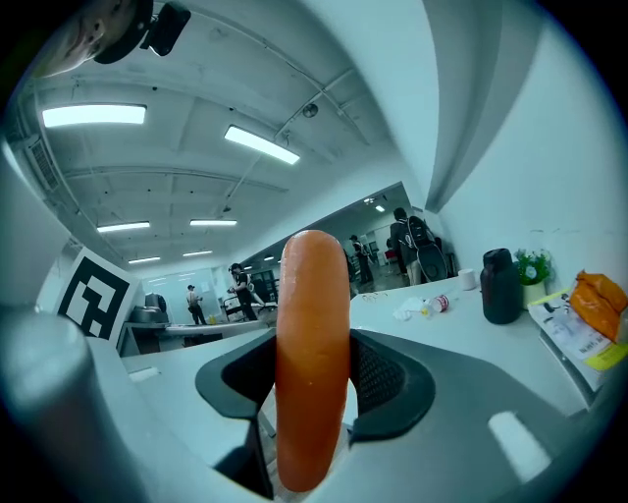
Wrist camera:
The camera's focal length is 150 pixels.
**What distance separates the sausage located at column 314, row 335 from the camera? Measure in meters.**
0.07 meters

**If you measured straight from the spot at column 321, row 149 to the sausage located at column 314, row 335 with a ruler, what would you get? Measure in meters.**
2.99 meters

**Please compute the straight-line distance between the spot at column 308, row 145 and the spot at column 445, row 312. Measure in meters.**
2.79 meters

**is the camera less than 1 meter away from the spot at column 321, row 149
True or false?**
False

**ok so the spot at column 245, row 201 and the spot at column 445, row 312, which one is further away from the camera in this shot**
The spot at column 245, row 201

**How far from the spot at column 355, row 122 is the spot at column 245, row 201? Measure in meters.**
3.10 meters

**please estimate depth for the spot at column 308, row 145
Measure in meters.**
2.22 meters

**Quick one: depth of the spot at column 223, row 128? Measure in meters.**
1.55 meters

